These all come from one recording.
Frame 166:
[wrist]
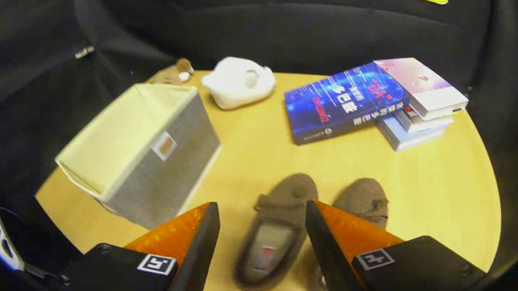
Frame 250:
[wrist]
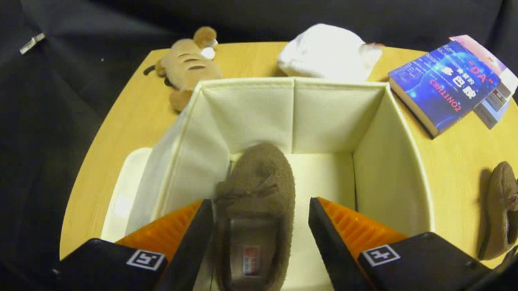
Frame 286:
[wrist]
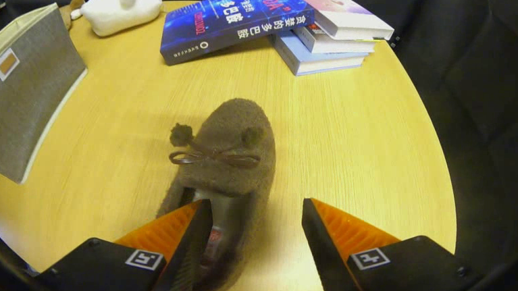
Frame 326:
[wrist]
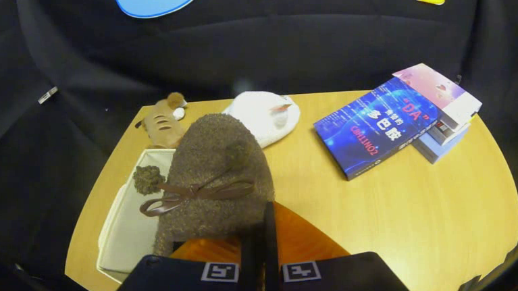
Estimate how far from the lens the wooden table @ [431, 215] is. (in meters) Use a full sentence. The wooden table @ [431, 215] lies at roughly 0.325 metres from the camera.
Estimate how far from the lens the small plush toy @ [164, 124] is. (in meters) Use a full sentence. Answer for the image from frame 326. The z-distance from the camera to the small plush toy @ [164, 124] is 0.572 metres.
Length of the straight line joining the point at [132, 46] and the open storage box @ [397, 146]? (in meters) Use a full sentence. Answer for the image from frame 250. The distance from the point at [132, 46] to the open storage box @ [397, 146] is 0.713 metres.
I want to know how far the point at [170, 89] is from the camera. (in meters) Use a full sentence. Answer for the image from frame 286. The point at [170, 89] lies at roughly 0.311 metres from the camera.
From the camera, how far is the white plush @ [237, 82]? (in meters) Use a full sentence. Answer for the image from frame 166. The distance from the camera to the white plush @ [237, 82] is 0.519 metres.
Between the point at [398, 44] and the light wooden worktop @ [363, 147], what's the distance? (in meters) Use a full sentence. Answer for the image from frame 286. The straight-line distance between the point at [398, 44] and the light wooden worktop @ [363, 147] is 0.782 metres.
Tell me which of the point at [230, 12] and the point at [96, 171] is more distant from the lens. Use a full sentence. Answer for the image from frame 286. Of the point at [230, 12] and the point at [96, 171], the one with the larger depth is the point at [230, 12].
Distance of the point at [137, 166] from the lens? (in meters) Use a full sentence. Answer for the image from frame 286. The camera is separated from the point at [137, 166] by 0.247 metres.
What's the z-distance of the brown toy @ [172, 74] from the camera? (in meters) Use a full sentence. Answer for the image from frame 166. Relative to the camera, the brown toy @ [172, 74] sits at a depth of 0.713 metres.
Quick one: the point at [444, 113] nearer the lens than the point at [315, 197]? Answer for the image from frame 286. No.
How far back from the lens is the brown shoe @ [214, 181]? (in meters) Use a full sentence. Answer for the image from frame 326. Looking through the camera, the brown shoe @ [214, 181] is about 0.142 metres away.
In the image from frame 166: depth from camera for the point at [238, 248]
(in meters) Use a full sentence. The scene depth at the point at [238, 248] is 0.328 metres.
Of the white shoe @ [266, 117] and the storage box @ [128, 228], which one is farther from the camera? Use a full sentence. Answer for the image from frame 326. Seen from the camera, of the storage box @ [128, 228] and the white shoe @ [266, 117] the further one is the white shoe.
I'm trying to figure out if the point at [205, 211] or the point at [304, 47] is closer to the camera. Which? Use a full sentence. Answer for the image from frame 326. When the point at [205, 211] and the point at [304, 47] are compared by distance to the camera, the closer is the point at [205, 211].
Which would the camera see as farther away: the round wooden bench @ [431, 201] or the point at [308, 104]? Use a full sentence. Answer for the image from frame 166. Comparing how far the round wooden bench @ [431, 201] and the point at [308, 104] are from the camera, the farther is the point at [308, 104].
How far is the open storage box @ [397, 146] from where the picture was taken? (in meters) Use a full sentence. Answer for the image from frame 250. The open storage box @ [397, 146] is at a depth of 0.175 metres.
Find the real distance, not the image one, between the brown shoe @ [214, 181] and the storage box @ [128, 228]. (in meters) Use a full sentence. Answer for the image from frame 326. Going straight from the brown shoe @ [214, 181] to the storage box @ [128, 228] covers 0.275 metres.
